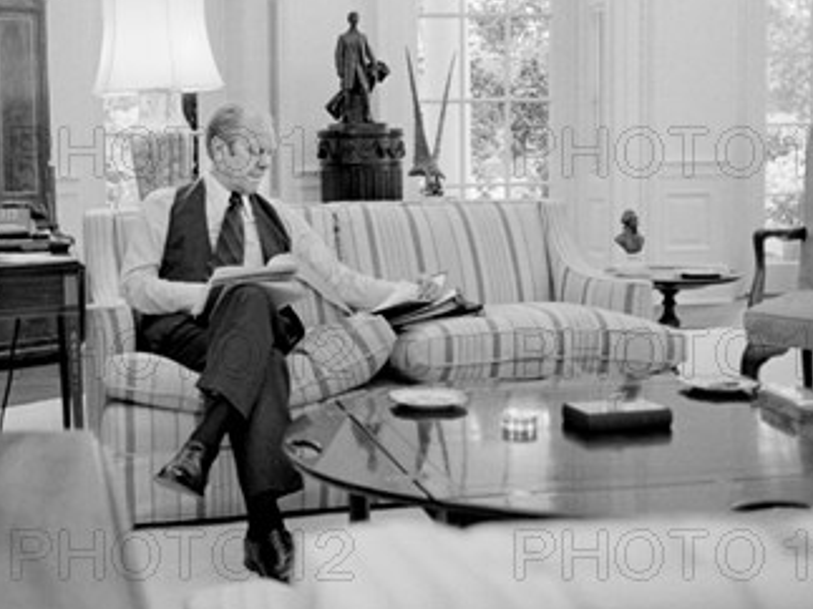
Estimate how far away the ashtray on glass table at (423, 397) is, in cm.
277.1
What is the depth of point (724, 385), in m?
2.865
